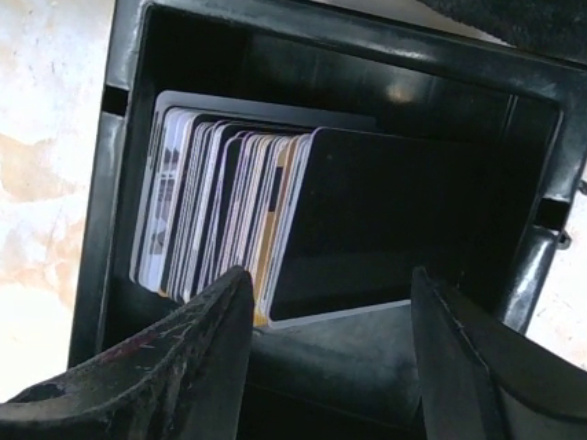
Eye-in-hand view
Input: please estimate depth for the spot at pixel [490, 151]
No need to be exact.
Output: Approx. 187 mm
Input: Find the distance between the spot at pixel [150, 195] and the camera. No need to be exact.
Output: Approx. 171 mm
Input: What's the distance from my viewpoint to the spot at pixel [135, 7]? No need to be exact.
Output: Approx. 146 mm
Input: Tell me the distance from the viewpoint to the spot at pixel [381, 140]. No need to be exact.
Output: Approx. 158 mm
